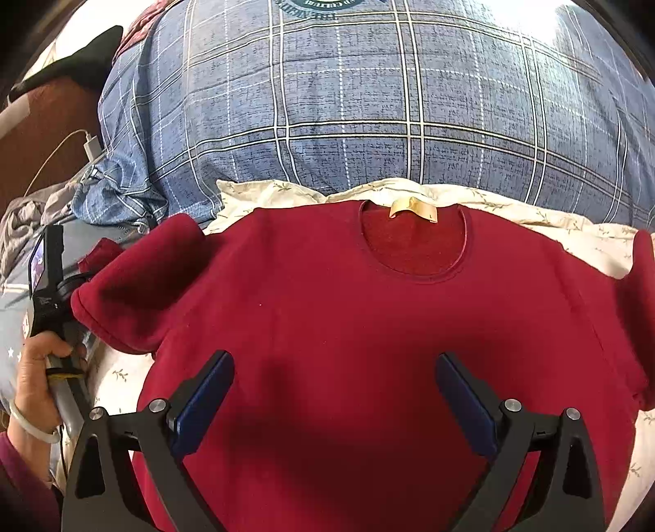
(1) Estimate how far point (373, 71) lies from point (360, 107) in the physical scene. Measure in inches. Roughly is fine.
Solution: ~2in
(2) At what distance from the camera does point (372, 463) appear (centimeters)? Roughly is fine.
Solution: ~10cm
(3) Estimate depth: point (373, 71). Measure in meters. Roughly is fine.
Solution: ~0.21m
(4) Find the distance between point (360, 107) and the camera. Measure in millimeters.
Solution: ~229mm
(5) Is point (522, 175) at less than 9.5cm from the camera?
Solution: No
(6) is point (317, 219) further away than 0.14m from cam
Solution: Yes
